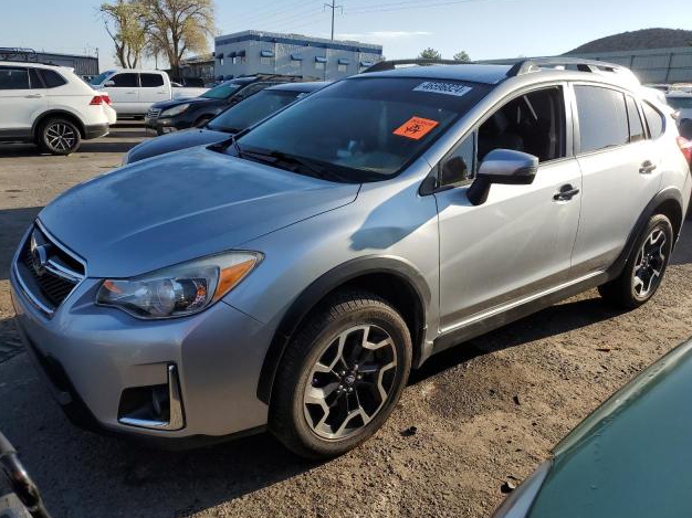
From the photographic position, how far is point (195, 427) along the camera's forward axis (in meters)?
2.19

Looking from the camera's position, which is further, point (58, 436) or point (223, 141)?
point (223, 141)

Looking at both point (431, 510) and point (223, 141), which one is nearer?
point (431, 510)

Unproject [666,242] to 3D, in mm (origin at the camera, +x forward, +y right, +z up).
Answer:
(4433, 2436, 126)

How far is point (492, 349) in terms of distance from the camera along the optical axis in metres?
3.76

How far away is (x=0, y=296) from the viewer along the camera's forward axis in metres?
4.25

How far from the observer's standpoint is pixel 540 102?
3.41 m

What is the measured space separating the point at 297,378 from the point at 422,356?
32.2 inches

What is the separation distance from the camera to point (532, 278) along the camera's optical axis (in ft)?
10.9

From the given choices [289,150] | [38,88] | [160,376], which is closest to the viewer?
[160,376]

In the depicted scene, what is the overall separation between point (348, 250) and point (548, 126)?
177cm

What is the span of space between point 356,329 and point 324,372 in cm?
23

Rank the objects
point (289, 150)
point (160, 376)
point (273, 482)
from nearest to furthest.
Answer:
point (160, 376) < point (273, 482) < point (289, 150)

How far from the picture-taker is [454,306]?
9.58ft

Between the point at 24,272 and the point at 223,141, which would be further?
the point at 223,141

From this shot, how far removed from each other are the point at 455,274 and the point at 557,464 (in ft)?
4.42

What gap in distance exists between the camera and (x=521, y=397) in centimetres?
325

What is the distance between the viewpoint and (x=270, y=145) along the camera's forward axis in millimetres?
3408

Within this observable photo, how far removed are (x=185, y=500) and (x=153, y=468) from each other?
0.26 metres

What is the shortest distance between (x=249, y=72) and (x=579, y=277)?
130ft

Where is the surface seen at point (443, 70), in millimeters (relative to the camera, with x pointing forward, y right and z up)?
(3568, 599, 1157)

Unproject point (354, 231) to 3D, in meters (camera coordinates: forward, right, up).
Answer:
(2.45, 0.03, 0.12)

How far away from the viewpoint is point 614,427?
1624 millimetres
